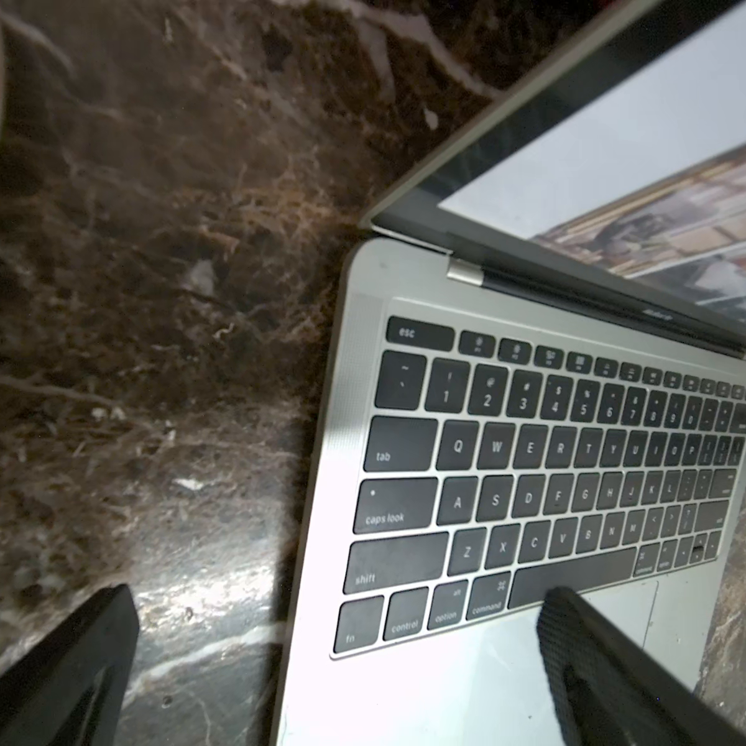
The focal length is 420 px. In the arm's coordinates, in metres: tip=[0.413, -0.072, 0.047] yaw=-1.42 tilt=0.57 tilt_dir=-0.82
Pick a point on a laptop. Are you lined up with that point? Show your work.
Laptop: at (672, 221)
Spot straight below the gripper: (282, 535)
Offset right in the image ≈ 0.085 m
Offset up in the image ≈ 0.083 m
Image right, in the arm's axes = (cos(yaw), sin(yaw)) = (cos(-1.42), sin(-1.42)) = (0.150, -0.989)
Image up, in the arm's axes = (-sin(yaw), cos(yaw)) = (0.989, 0.150)
Move = offset right · image right + offset up · image up = 0.085 · (0.150, -0.989) + 0.083 · (0.989, 0.150) = (0.095, -0.072) m
Target = tip + move = (0.413, -0.072) + (0.095, -0.072) = (0.508, -0.144) m
Distance to move = √(0.095² + (-0.072)²) = 0.119 m
Lined up (within 0.02 m)? 0.119 ≥ 0.02, so no
